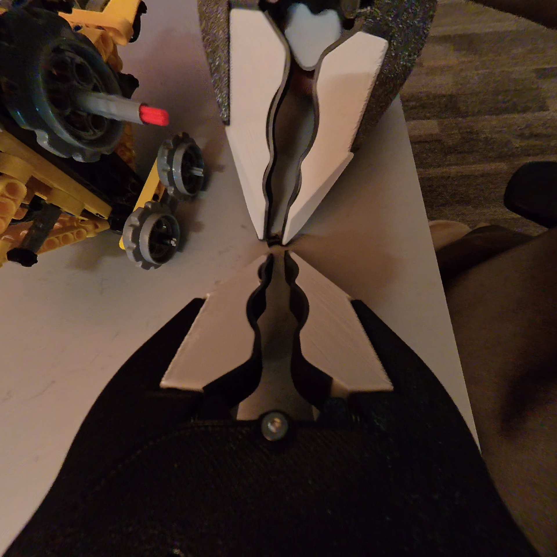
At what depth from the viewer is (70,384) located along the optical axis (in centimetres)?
14.1

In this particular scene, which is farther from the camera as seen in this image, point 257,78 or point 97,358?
point 97,358

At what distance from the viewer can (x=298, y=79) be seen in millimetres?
148

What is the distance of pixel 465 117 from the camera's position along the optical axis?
1042mm

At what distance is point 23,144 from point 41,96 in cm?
4.7

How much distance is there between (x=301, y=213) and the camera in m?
0.14

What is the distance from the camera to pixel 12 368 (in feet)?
0.47

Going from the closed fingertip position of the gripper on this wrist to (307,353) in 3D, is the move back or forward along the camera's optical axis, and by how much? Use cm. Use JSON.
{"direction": "back", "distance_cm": 7.9}

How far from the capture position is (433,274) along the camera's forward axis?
0.15 meters

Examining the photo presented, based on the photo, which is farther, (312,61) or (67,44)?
(312,61)

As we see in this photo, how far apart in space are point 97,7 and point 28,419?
0.728 ft

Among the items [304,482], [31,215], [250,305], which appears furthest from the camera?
[31,215]

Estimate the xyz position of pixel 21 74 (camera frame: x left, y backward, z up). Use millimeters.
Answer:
(71, -64, 56)

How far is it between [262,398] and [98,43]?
0.20 metres

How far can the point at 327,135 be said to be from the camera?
11.2 centimetres

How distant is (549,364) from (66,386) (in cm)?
27.7

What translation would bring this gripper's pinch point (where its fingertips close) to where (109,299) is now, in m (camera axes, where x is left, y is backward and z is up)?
(0.111, 0.000, -0.028)

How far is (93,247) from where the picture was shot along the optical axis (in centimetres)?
16.2

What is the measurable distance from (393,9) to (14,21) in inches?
4.82

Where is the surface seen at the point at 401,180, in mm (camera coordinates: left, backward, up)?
(-88, -167, 70)

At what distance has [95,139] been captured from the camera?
8.8 centimetres

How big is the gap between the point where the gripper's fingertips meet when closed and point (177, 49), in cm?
21.0

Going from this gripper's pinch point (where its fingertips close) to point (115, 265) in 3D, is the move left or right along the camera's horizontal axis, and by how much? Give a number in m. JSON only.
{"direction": "left", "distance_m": 0.110}

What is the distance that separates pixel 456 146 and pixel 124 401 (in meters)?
1.38

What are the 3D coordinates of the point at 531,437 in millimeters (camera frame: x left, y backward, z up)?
(-131, -121, -83)

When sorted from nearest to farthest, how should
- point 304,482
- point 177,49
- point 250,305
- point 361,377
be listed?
point 304,482 → point 361,377 → point 250,305 → point 177,49

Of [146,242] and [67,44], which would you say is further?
[146,242]
